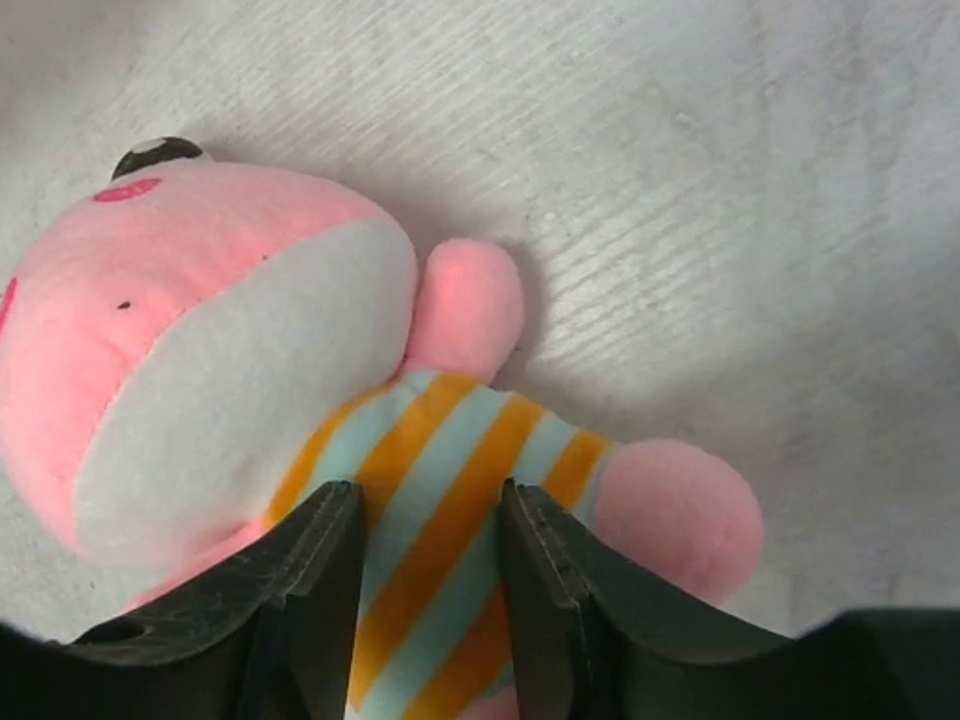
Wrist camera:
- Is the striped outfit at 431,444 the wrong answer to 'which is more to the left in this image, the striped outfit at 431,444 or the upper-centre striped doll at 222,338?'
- Yes.
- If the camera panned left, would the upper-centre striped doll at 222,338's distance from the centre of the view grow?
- No.
